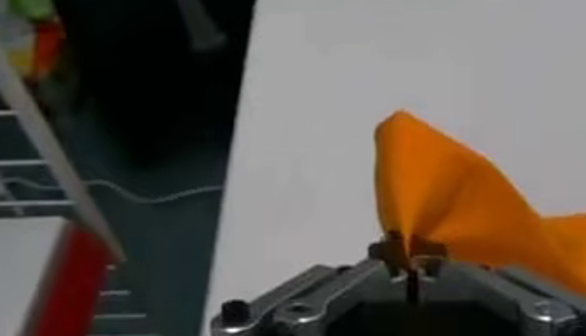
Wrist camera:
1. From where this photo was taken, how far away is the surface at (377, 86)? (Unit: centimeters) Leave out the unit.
52.4
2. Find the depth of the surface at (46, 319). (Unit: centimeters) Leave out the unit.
44.8
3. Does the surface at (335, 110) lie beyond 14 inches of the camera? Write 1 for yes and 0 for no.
1
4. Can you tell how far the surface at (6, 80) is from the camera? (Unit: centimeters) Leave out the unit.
38.4
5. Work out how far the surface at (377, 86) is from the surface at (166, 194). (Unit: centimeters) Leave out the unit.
102.5
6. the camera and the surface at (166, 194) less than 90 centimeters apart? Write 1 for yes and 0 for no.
0
